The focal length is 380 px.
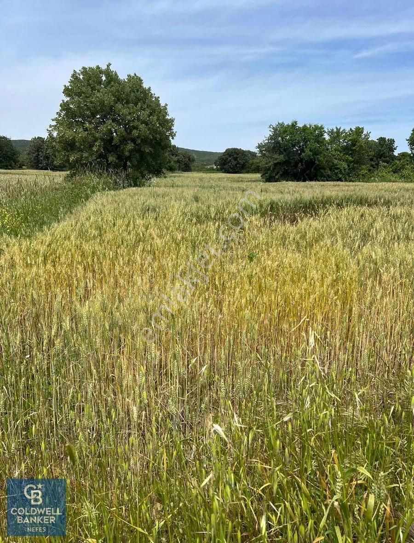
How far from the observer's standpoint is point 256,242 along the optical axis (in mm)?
4203

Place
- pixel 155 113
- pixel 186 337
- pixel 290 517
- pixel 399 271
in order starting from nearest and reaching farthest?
pixel 290 517 < pixel 186 337 < pixel 399 271 < pixel 155 113

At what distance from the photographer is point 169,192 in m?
11.0

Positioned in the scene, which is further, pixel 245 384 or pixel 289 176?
pixel 289 176

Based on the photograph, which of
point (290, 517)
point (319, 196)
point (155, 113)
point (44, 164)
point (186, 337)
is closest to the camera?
point (290, 517)

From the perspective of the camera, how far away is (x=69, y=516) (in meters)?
1.23

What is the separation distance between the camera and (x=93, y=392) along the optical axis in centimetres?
194

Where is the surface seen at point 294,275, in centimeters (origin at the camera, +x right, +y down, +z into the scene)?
(63, 3, 278)

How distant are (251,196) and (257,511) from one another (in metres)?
8.67

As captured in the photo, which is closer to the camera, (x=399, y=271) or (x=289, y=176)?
(x=399, y=271)

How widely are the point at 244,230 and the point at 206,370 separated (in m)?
3.60

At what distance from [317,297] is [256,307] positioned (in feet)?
1.30

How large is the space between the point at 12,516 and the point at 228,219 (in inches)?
200

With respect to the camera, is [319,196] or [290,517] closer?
[290,517]

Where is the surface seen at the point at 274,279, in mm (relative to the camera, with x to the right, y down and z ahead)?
(482, 54, 2732)

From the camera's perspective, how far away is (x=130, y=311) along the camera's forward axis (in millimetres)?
2297

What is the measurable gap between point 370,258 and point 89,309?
2439mm

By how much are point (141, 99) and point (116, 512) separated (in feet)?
69.3

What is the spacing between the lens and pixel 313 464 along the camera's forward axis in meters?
1.32

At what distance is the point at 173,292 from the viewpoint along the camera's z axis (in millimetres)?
2477

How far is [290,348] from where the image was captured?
89.1 inches

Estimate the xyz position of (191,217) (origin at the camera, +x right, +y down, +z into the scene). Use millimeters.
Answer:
(-262, -891, 6336)

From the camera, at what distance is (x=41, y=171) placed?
4472 centimetres
